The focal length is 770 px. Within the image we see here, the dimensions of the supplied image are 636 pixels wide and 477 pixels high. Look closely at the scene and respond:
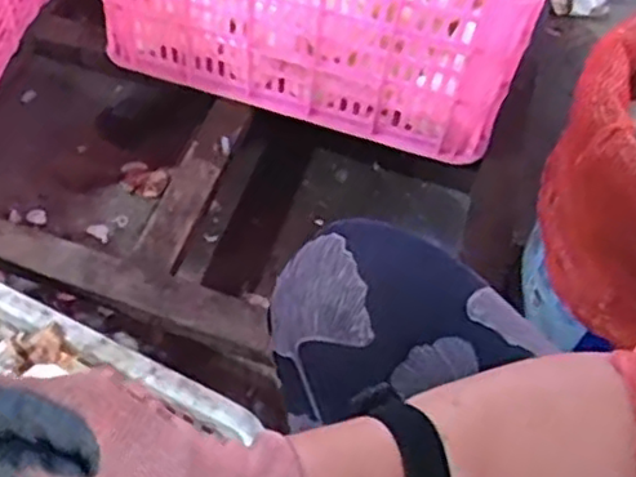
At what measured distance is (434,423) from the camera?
0.366 metres

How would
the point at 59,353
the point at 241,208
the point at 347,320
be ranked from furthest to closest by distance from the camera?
the point at 241,208
the point at 59,353
the point at 347,320

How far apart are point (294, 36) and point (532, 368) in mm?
603

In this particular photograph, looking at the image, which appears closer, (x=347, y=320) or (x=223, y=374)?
(x=347, y=320)

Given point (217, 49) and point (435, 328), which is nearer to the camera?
point (435, 328)

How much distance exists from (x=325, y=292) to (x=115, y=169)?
702 millimetres

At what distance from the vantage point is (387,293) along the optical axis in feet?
1.415

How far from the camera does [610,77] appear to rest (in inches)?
27.28

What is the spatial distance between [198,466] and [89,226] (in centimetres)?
73.7

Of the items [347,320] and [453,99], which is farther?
[453,99]

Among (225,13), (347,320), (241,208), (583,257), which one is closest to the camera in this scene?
(347,320)

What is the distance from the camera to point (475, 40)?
0.827 metres

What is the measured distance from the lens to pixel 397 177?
1121 millimetres

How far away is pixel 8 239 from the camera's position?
0.835 meters

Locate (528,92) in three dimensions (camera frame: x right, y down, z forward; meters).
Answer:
(0.313, -0.222, 1.192)

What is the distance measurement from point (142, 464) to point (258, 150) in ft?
2.669

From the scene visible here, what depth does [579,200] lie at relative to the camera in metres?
0.711

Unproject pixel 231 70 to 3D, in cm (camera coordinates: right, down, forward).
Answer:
(-11.0, -21.5, 96.7)

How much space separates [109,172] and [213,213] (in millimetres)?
164

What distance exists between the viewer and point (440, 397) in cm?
37.4

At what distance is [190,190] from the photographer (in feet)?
2.954

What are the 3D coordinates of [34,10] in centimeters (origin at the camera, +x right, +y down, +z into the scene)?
(-38.1, -30.6, 97.9)

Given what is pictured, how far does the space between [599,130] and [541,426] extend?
1.252 feet
